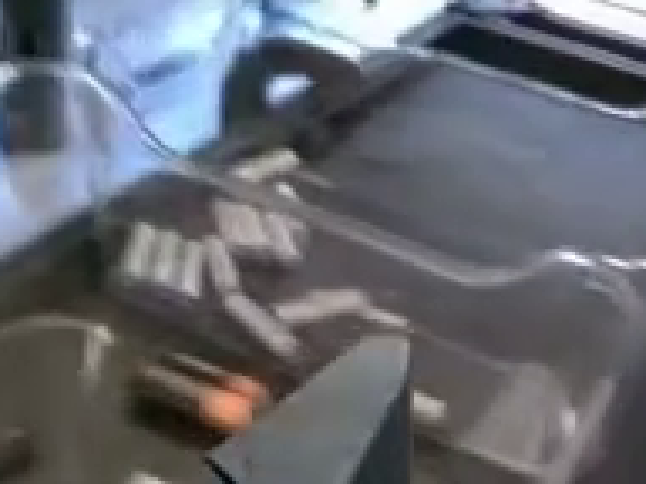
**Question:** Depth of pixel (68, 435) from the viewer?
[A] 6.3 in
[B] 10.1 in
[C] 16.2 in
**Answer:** C

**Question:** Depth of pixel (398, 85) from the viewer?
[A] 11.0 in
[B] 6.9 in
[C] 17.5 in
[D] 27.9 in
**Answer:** D

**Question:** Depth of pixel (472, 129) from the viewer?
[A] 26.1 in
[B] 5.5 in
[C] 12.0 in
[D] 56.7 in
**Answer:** A

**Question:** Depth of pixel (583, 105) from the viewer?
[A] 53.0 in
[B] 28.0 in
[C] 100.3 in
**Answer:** B

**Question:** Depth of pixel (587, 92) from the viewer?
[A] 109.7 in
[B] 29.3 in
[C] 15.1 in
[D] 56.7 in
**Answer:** B

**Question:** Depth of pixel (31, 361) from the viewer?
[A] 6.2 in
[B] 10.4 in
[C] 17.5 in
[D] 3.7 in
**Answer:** C

